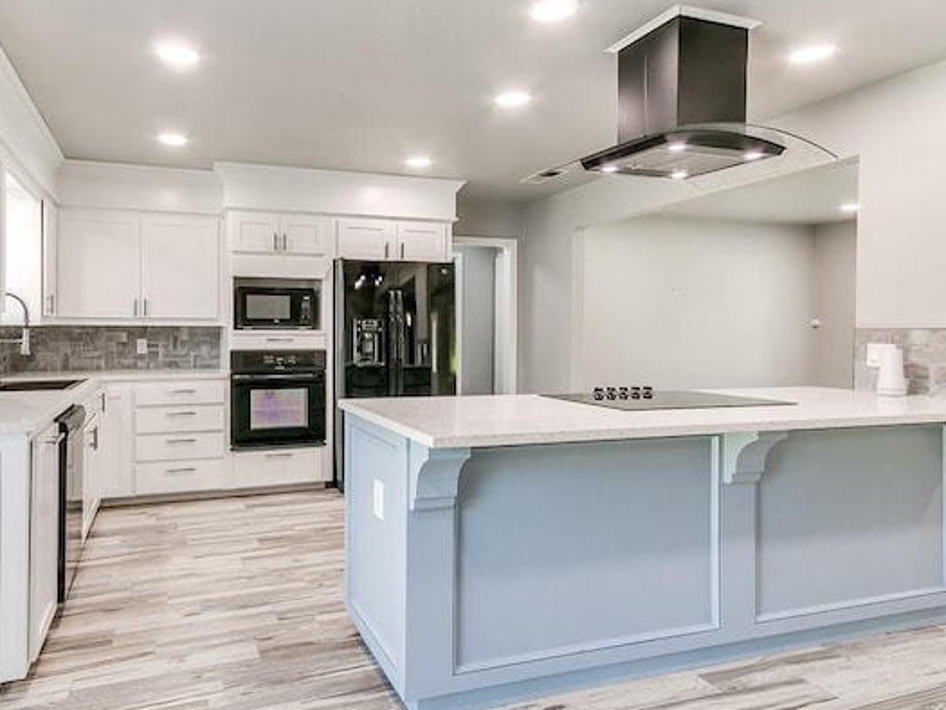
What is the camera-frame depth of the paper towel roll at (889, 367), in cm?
289.1
